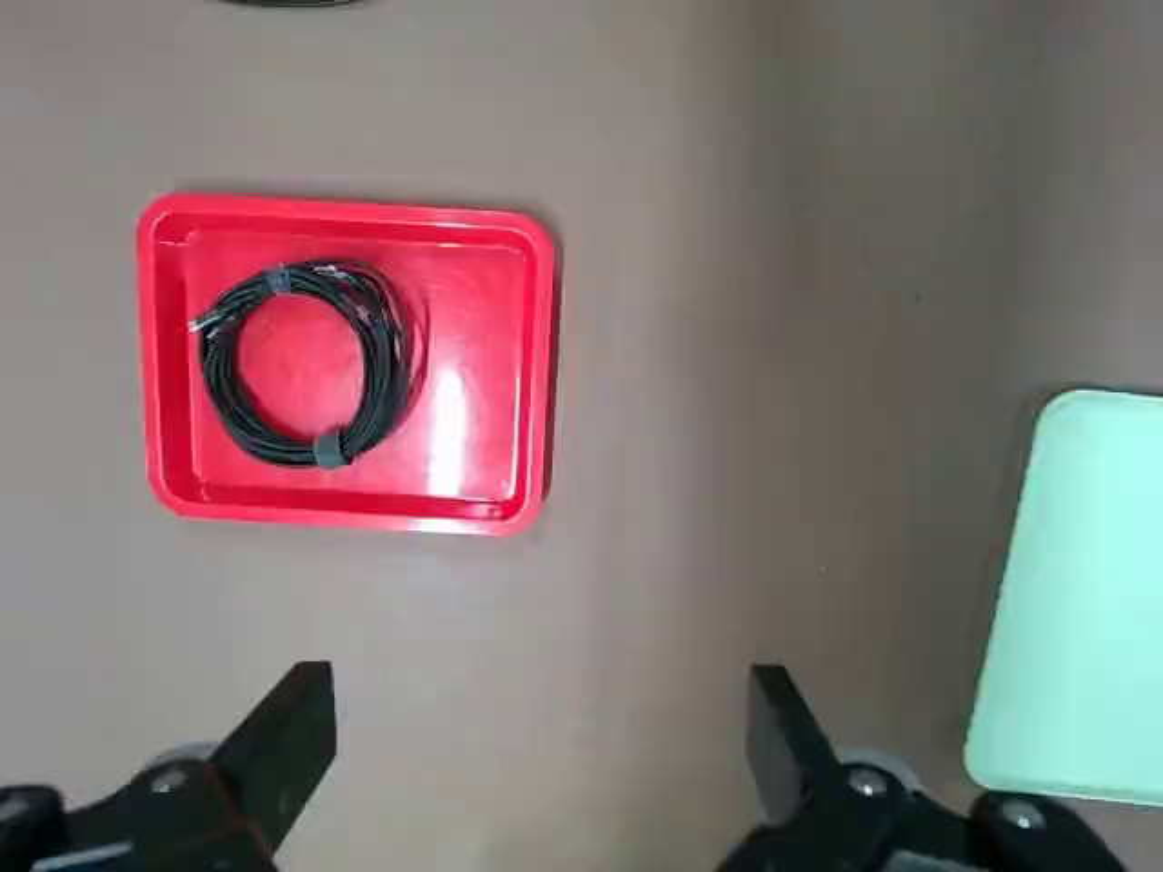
Prompt: Could you tell me the width of the red tray at 489,366? I need it in inches. Use a full sentence. Not visible? Then just say "null".
Response: The red tray at 489,366 is roughly 13.6 in across.

